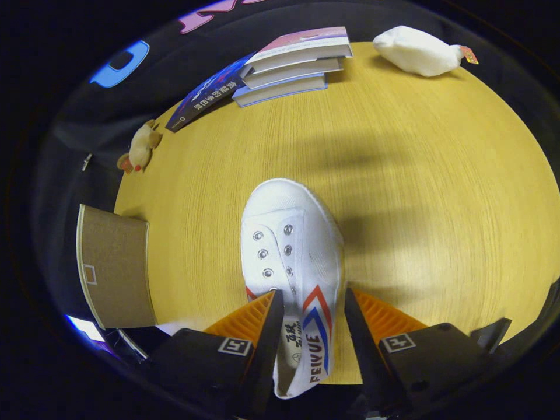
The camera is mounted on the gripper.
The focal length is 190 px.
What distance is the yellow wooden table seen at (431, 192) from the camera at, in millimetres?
142 millimetres
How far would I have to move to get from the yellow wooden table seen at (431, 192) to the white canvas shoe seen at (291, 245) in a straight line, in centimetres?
14.5 centimetres
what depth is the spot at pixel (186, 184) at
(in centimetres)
31.9 centimetres
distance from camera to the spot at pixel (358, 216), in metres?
0.173 metres
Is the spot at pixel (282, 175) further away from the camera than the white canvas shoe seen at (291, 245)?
Yes
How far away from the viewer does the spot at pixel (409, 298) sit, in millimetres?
133 millimetres
